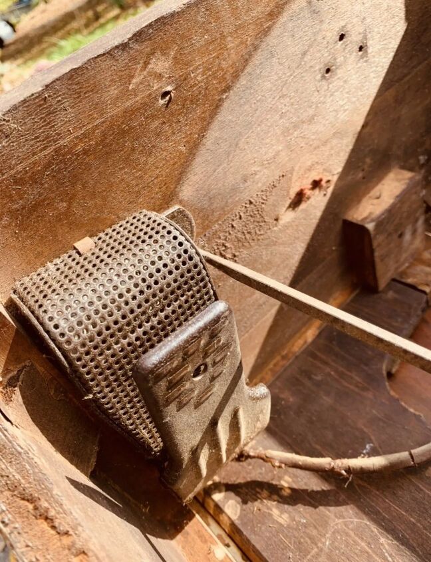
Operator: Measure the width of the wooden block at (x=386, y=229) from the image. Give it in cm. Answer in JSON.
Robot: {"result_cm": 5.7}
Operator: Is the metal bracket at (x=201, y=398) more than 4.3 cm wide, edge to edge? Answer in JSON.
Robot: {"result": true}
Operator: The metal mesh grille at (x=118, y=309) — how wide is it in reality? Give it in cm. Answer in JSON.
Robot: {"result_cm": 8.1}
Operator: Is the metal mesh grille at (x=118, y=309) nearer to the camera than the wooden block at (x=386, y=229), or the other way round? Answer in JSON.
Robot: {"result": "metal mesh grille"}
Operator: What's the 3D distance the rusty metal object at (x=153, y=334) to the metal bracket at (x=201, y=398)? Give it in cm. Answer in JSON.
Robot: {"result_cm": 3.7}
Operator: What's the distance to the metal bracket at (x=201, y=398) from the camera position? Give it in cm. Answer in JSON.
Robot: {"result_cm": 28.5}
